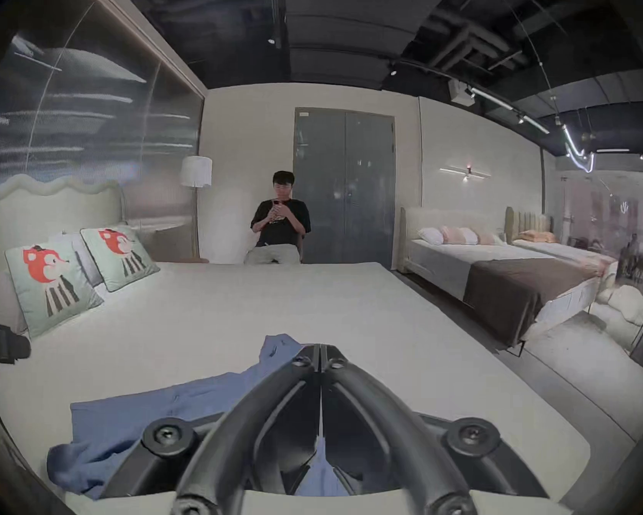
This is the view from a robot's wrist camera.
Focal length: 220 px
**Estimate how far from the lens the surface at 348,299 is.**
0.88 m.

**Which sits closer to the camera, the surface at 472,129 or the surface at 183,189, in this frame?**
It looks like the surface at 183,189 is nearer.

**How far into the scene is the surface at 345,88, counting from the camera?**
It's roughly 2.58 m from the lens.

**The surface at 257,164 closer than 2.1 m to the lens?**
Nope.

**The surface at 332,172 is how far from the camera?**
Somewhere near 2.86 m.

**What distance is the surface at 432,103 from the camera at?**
About 2.67 m.

